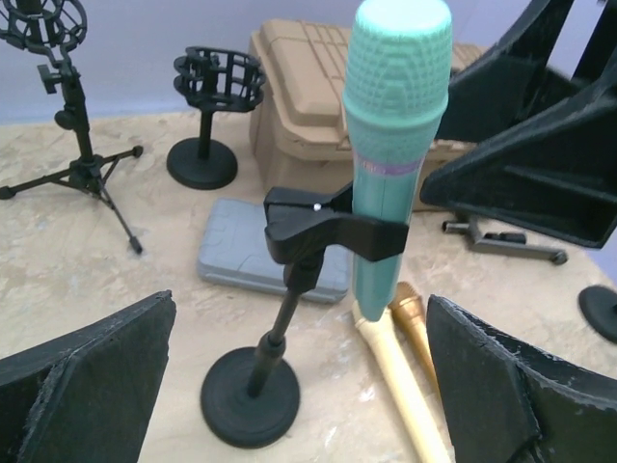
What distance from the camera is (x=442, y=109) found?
169mm

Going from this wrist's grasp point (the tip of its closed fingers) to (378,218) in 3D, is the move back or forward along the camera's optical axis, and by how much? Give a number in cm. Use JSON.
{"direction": "forward", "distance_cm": 7.3}

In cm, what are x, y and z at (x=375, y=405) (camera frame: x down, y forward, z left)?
(20.9, 49.2, -8.1)

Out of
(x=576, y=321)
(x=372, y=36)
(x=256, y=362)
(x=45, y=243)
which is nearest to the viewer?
(x=372, y=36)

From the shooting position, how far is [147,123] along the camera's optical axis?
2.308 ft

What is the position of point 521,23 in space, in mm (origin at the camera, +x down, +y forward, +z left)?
(-114, 223, -117)

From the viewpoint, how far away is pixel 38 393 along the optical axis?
76 millimetres

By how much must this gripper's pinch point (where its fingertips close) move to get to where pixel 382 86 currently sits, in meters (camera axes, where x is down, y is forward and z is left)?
(-0.081, 0.009, -0.031)

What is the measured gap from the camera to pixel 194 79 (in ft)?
1.481

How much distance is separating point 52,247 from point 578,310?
796 millimetres

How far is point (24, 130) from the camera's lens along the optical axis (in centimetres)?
63.1

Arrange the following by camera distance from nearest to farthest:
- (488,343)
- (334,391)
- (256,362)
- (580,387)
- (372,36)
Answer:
(580,387), (488,343), (372,36), (256,362), (334,391)

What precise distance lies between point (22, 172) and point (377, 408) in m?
0.568

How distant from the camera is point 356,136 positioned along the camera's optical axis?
18.3 cm

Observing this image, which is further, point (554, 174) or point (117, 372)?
point (554, 174)

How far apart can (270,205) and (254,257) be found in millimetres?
295

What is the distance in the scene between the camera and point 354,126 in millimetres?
179

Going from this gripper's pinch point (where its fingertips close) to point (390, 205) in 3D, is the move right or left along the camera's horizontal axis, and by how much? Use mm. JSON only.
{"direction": "right", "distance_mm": 45}

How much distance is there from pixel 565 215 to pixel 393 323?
37.4cm

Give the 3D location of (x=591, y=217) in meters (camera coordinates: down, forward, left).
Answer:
(-0.006, 0.172, -0.122)

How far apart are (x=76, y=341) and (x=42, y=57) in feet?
2.207

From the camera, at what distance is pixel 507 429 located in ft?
0.272

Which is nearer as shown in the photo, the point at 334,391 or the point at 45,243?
the point at 334,391

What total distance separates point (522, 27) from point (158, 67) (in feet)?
2.044

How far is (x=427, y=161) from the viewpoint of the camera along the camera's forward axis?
581 mm

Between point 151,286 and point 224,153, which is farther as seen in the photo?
point 224,153

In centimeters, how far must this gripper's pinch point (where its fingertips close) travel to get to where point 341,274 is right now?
39.7
